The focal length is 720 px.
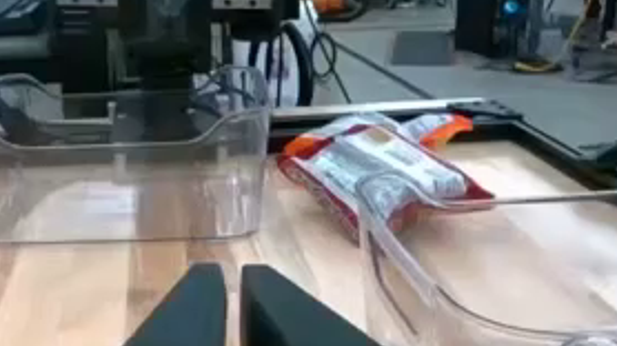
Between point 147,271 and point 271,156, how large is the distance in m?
0.26

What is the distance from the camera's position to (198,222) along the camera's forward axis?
0.57m

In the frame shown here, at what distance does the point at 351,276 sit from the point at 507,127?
0.38 metres

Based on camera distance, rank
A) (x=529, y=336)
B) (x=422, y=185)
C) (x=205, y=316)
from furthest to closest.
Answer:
1. (x=422, y=185)
2. (x=529, y=336)
3. (x=205, y=316)

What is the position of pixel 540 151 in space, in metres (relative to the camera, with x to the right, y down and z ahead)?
(0.227, -0.021, 0.791)

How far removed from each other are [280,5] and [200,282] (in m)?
0.51

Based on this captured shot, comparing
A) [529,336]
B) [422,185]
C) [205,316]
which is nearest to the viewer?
[205,316]

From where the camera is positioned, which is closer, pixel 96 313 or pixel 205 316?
pixel 205 316

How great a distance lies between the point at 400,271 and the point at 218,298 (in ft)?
1.46

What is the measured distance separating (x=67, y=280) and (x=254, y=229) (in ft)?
0.52

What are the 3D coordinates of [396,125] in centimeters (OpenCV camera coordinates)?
(7.8, -4.5, 71.5)

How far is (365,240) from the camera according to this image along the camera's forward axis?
0.56 metres

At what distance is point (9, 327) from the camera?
1.445ft

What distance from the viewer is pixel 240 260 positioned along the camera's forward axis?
1.782ft

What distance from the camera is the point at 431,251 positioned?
1.850 ft

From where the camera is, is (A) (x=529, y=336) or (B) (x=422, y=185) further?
(B) (x=422, y=185)

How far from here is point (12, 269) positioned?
511 millimetres

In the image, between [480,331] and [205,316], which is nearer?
[205,316]

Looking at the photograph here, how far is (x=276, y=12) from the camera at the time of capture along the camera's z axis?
22.87 inches

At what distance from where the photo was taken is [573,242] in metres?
0.59

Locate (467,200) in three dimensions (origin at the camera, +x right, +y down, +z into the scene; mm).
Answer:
(118, 22, 597)

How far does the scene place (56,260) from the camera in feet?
1.74

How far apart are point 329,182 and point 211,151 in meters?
0.11
